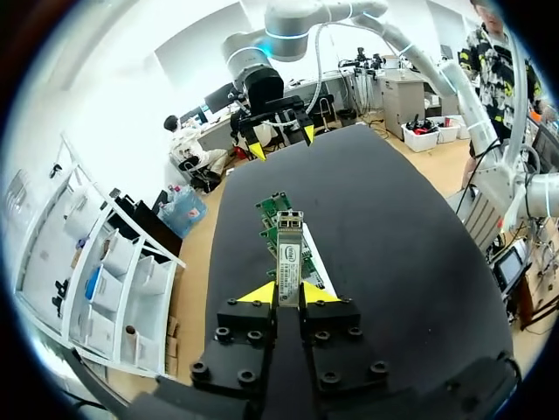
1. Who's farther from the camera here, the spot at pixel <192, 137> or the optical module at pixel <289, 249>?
The spot at pixel <192, 137>
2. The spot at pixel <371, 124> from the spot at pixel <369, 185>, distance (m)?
2.26 m
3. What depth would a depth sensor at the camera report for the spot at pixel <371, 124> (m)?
2.17 m
